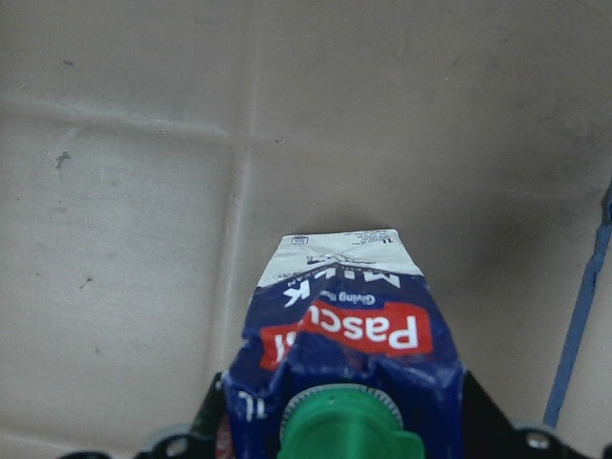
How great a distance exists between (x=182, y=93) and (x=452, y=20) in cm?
17.1

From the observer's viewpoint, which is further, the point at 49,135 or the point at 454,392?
the point at 49,135

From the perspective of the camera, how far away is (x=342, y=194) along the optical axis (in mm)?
286

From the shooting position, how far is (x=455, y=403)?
111 millimetres

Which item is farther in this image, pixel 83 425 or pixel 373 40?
pixel 83 425

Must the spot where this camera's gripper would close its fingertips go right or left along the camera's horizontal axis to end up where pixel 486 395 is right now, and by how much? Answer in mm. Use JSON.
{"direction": "right", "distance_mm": 41}

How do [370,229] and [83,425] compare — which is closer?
[370,229]

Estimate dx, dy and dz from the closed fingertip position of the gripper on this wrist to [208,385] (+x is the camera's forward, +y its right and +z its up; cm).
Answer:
(15.4, -8.2, -5.2)

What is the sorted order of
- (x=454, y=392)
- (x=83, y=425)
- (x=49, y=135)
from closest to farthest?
1. (x=454, y=392)
2. (x=49, y=135)
3. (x=83, y=425)

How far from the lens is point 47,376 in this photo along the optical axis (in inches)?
12.59

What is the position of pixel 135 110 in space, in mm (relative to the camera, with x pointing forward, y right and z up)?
(284, -110, 77)

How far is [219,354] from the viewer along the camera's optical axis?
1.017ft

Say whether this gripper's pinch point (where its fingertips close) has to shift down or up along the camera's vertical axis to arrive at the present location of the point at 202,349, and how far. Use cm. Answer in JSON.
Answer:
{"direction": "down", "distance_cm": 2.5}

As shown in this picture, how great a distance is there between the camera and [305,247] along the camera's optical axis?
0.258m

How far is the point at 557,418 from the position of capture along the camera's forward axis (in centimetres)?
30.5

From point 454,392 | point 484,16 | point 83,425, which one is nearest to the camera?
point 454,392

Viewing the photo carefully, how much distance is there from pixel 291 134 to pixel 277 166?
0.073 ft

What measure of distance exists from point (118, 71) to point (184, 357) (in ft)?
0.640

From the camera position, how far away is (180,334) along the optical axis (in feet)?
1.013

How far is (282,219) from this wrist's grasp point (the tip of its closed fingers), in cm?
14.9

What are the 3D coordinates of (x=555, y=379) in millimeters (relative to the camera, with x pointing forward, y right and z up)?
(300, 168, -101)

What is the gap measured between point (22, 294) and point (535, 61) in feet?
1.213

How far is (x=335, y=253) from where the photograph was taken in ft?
0.798

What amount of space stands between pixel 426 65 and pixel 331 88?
0.059 metres

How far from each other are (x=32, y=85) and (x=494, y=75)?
29.1 centimetres

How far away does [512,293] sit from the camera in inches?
11.47

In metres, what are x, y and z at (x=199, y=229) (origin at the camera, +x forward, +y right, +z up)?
(0.295, -0.072, 0.001)
